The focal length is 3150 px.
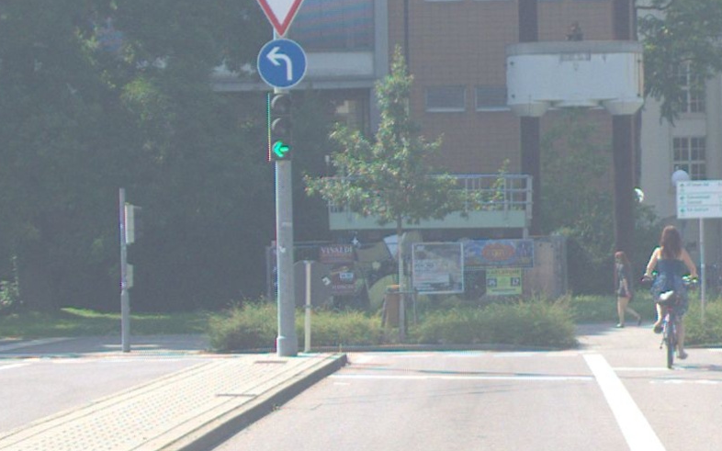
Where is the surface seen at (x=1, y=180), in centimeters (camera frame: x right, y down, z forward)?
(-866, -106, 7639)

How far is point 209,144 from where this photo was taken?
7846 cm

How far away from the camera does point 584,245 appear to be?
76.2 m

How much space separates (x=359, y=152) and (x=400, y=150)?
38.1 ft

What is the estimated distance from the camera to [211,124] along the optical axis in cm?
7856

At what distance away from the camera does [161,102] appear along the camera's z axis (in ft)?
253

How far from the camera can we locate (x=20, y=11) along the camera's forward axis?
75469 mm

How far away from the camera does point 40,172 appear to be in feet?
249

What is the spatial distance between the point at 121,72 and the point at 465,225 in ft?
30.3

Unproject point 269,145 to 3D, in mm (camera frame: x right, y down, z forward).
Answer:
(-2290, -1989, 78954)

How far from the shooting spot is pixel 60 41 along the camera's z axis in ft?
256

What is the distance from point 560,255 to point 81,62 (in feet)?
41.4

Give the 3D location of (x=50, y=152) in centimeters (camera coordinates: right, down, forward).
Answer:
(-739, -174, 7549)

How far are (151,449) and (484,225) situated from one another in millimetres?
55990

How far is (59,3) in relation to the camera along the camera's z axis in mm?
78418

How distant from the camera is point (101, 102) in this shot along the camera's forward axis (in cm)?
7648
